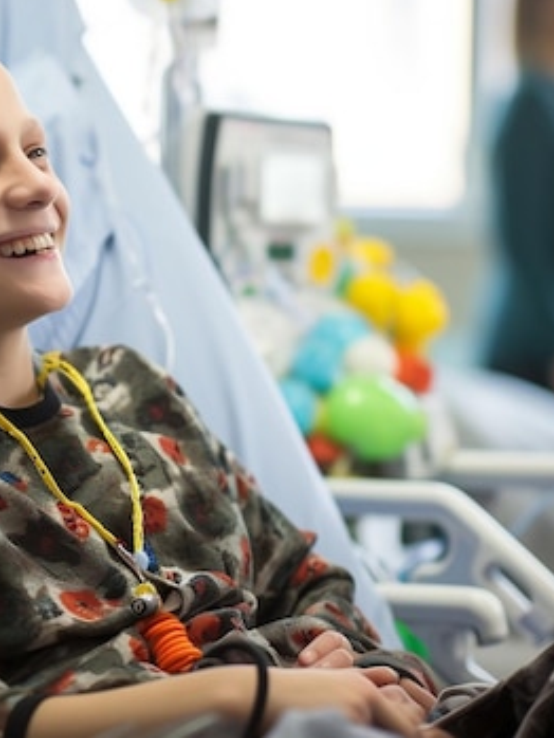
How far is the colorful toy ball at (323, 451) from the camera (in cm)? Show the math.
Opposite edges: (310, 433), (333, 471)
Physical size ≈ 5.9 cm
Size in pixels = √((333 − 310)² + (471 − 433)²) = 44 px
Focal length ≈ 1730 px
Depth = focal length × physical size ÷ size in pixels = 1730 × 5.9 ÷ 44 = 232.0 cm
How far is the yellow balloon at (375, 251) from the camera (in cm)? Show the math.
Opposite edges: (352, 243), (393, 261)
Physical size ≈ 7.3 cm
Size in pixels = √((393 − 352)² + (261 − 243)²) = 45 px
Depth = focal length × physical size ÷ size in pixels = 1730 × 7.3 ÷ 45 = 280.6 cm
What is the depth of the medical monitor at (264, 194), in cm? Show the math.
Opposite edges: (228, 112), (228, 277)
Physical size ≈ 23.0 cm
Size in pixels = 277 − 112 = 165 px
Depth = focal length × physical size ÷ size in pixels = 1730 × 23.0 ÷ 165 = 241.2 cm
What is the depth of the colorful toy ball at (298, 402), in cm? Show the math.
Opposite edges: (286, 377), (313, 430)
Physical size ≈ 8.0 cm
Size in pixels = √((313 − 286)² + (430 − 377)²) = 59 px
Depth = focal length × physical size ÷ size in pixels = 1730 × 8.0 ÷ 59 = 234.6 cm
